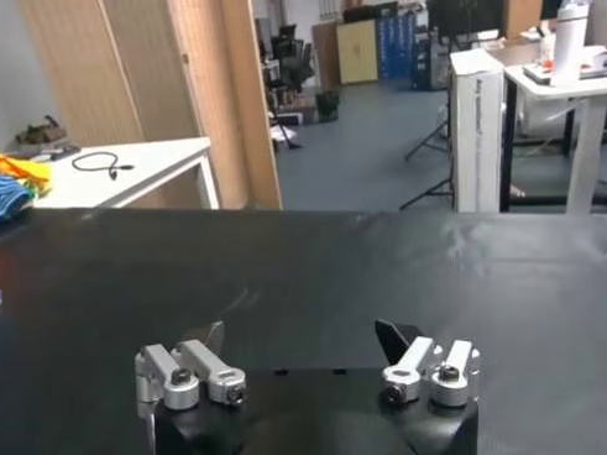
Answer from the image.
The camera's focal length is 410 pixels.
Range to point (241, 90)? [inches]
91.3 inches

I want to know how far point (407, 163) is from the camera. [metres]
3.308 metres

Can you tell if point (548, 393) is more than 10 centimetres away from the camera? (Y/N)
Y

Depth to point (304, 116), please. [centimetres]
525.2 centimetres

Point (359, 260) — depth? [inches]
19.5 inches

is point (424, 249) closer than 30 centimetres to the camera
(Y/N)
N

